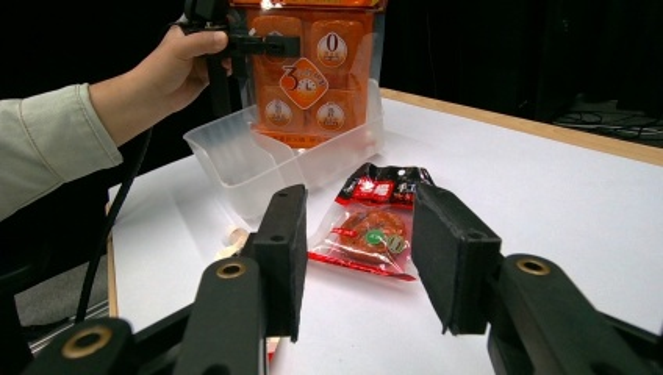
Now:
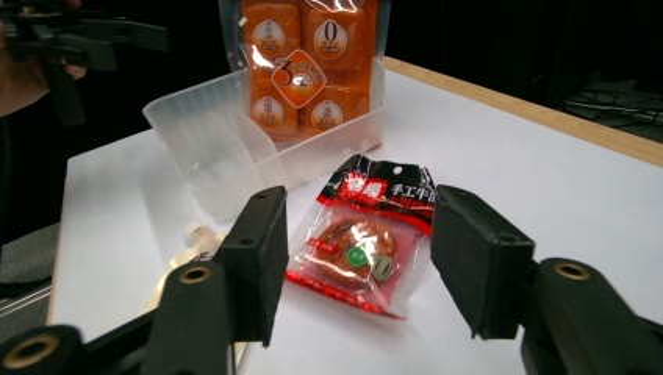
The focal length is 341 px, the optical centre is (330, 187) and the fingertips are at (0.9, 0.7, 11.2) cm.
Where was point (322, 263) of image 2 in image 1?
[345, 245]
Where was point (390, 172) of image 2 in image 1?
[395, 174]
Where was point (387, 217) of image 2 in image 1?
[395, 208]
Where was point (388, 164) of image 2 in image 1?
[393, 169]
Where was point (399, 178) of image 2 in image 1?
[403, 178]
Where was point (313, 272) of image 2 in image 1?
[339, 253]
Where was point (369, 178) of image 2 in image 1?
[378, 181]
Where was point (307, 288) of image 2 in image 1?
[335, 265]
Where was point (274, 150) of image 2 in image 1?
[292, 154]
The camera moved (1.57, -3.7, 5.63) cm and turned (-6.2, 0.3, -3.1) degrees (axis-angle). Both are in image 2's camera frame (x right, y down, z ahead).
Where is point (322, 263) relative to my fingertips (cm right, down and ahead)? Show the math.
Same point in image 1: (345, 245)
Lens distortion: small
Without the rotation = (345, 245) rotated by (6.2, -0.3, 3.1) degrees = (341, 208)
Parallax in y = 208 − 263 = -55 px
Pixels from centre = 208 − 187 = 21 px
Depth = (focal length × move down − pixels from centre × move ahead) / parallax = (341 × (-3.7) − 21 × 5.63) / (-55) = (-1261.7 − 118.23) / (-55) = -1379.93 / (-55) = 25.1 cm
Right of the camera = (x − centre x) × depth / focal length = (322 − 330) × 25.1 / 341 = -0.6 cm
Down from the camera = (y − centre y) × depth / focal length = (263 − 187) × 25.1 / 341 = 5.6 cm
From the fingertips = (right, down, depth) − fingertips = (-0.6, 5.6, 25.1) − (0.9, 0.7, 11.2) = (-1.5, 4.9, 13.9) cm
Would closing now pinch that exact spot? no
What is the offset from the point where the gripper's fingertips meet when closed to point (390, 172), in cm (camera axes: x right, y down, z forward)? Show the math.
Same point in image 1: (395, 174)
Lens distortion: small
Without the rotation = (395, 174) rotated by (6.2, -0.3, 3.1) degrees = (395, 140)
Parallax in y = 140 − 172 = -32 px
Pixels from centre = 140 − 187 = -47 px
Depth = (focal length × move down − pixels from centre × move ahead) / parallax = (341 × (-3.7) − (-47) × 5.63) / (-32) = (-1261.7 − (-264.61)) / (-32) = -997.09 / (-32) = 31.2 cm
Right of the camera = (x − centre x) × depth / focal length = (390 − 330) × 31.2 / 341 = 5.5 cm
Down from the camera = (y − centre y) × depth / focal length = (172 − 187) × 31.2 / 341 = -1.4 cm
From the fingertips = (right, down, depth) − fingertips = (5.5, -1.4, 31.2) − (0.9, 0.7, 11.2) = (4.6, -2.1, 20.0) cm
Would closing now pinch that exact spot? no
